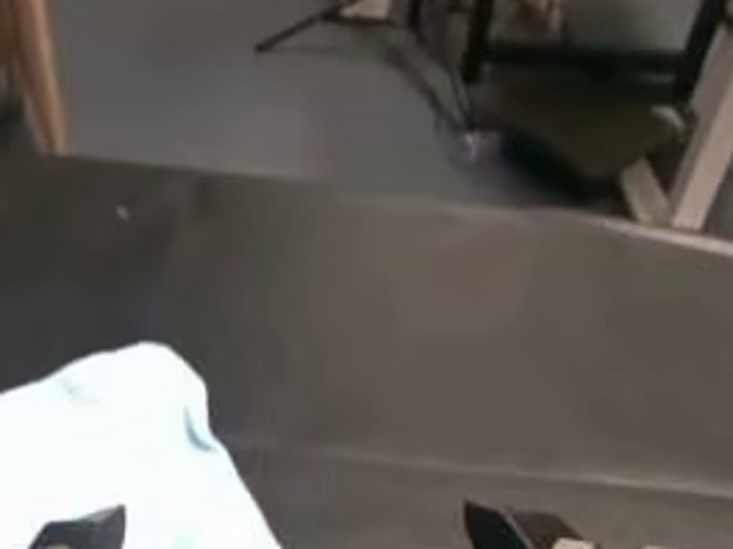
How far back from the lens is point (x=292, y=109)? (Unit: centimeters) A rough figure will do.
Close to 203 centimeters.
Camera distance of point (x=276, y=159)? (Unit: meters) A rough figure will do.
The depth is 1.87 meters.
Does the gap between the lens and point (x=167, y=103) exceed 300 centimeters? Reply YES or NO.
NO
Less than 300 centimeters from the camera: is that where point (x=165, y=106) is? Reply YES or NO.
YES
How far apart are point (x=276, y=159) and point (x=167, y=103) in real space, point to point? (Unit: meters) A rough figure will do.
0.32 meters or so.
